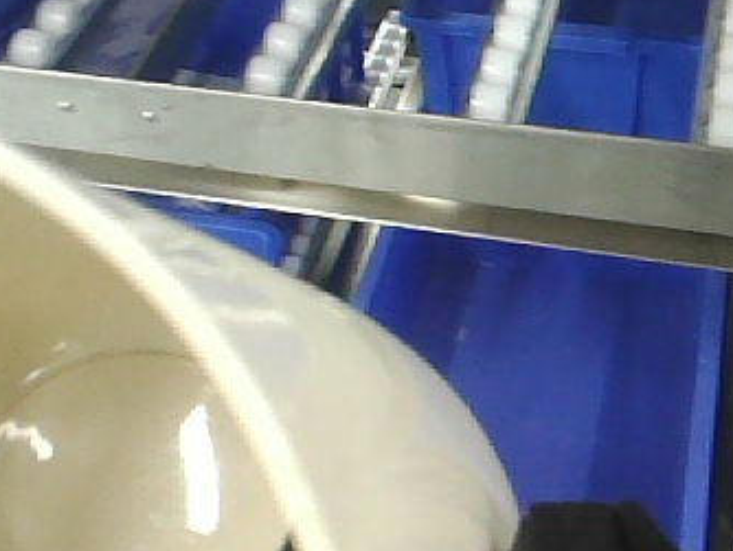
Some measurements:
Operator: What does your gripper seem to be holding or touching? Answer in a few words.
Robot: Apparently a glossy cream-coloured container
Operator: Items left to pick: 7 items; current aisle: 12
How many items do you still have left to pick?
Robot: I have 7 items left to pick.
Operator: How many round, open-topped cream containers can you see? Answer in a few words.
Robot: Just one
Operator: what is distance of the surface at [529, 376] to the camera
Robot: 44.7 in.
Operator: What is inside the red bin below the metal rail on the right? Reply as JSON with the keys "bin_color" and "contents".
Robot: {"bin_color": "blue, not red", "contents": "nothing visible"}
